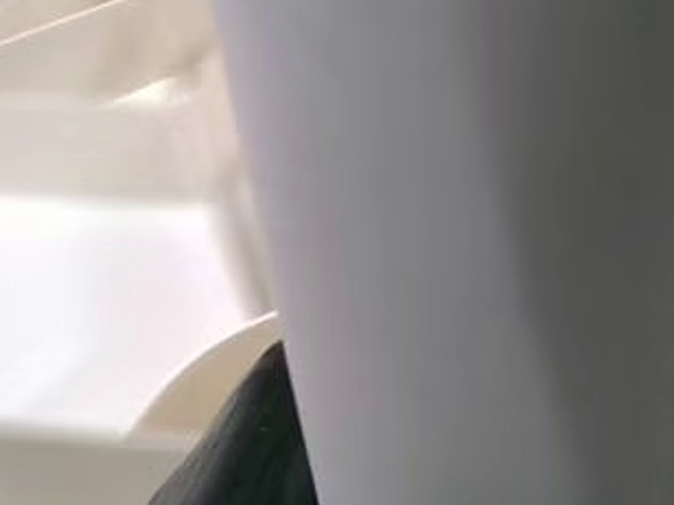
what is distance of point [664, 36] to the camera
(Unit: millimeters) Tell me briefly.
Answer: Relative to the camera, point [664, 36] sits at a depth of 48 millimeters.
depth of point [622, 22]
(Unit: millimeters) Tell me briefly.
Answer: Point [622, 22] sits 48 millimeters from the camera.
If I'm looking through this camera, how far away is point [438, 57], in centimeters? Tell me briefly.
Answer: Point [438, 57] sits 5.4 centimeters from the camera.
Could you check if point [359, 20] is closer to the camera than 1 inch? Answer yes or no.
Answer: No.
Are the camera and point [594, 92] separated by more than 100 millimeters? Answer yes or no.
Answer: No.
